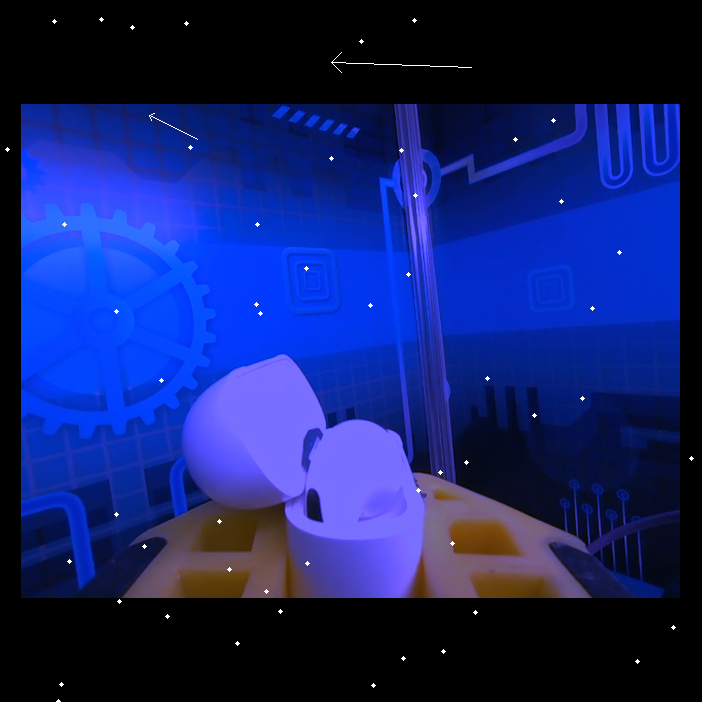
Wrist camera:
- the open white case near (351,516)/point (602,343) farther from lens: Point (602,343).
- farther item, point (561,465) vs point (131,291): Point (561,465).
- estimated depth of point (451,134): 789 millimeters.
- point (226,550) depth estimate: 73 millimeters.
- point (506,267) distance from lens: 739 millimeters.
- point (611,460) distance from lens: 645 millimeters.
